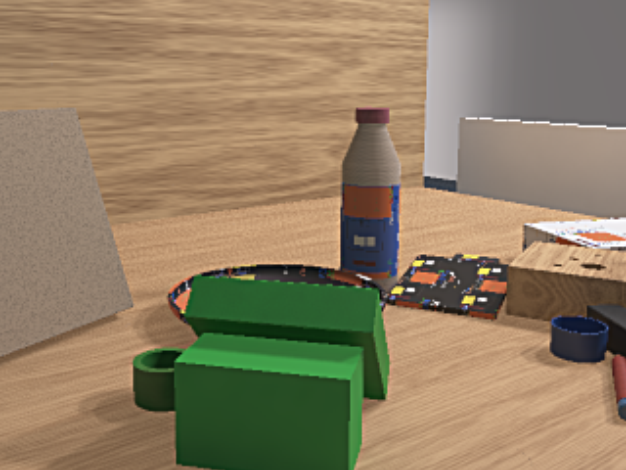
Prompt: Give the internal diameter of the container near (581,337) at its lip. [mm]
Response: 36 millimetres

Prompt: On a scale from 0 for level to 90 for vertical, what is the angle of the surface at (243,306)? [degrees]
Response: 46 degrees

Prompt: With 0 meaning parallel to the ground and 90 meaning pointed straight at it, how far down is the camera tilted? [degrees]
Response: 13 degrees

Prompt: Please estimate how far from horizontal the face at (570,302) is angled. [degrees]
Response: 90 degrees

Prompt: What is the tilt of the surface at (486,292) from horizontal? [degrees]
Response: 9 degrees

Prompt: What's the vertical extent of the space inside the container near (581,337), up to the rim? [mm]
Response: 17 millimetres

